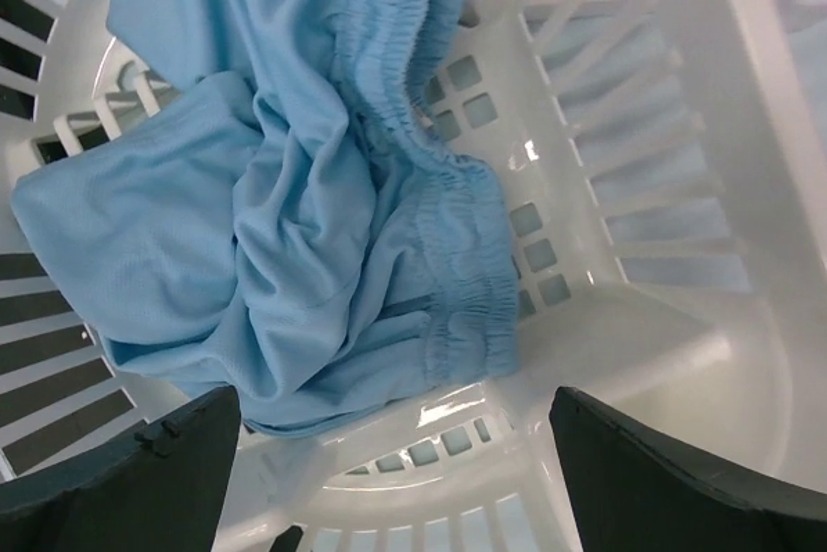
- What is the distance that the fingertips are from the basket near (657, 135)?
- Measured at the fingertips, my distance to the basket is 147 millimetres.
